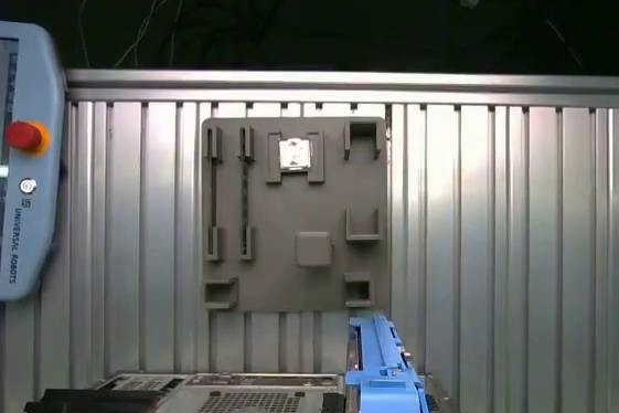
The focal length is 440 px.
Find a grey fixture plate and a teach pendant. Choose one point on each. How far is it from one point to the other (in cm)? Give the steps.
Grey fixture plate: at (292, 216), depth ≈ 48.9 cm
Teach pendant: at (22, 161), depth ≈ 45.6 cm
Gap in the image plane ≈ 28.8 cm
Depth gap = 48.9 - 45.6 = 3.3 cm
Straight-line distance = sqrt(gap in the image plane^2 + depth gap^2) = sqrt(28.8^2 + 3.3^2) = 29.0 cm
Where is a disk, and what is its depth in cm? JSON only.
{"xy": [385, 384], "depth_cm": 13.5}
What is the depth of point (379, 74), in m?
0.50
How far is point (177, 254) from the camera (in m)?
0.50
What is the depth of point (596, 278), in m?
0.51
